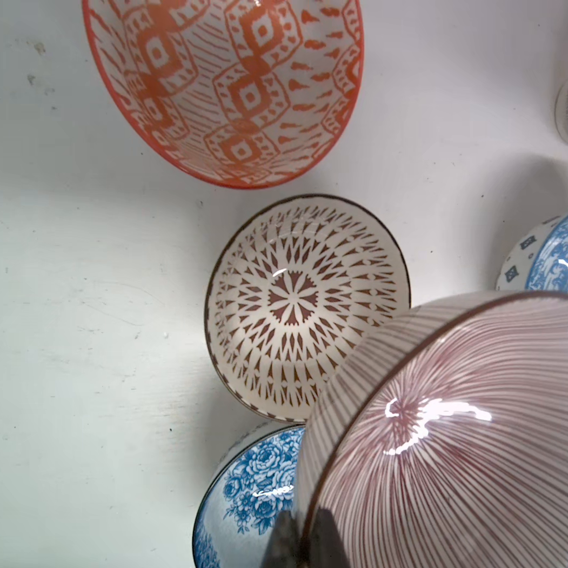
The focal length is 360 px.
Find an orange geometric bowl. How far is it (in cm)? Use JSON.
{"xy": [233, 79], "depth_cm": 20.0}
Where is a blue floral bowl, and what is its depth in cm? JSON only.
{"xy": [247, 496], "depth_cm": 25.1}
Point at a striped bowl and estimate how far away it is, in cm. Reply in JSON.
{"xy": [463, 447], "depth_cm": 15.4}
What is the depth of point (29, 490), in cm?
21.6
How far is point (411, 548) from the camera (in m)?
0.144
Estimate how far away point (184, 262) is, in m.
0.218
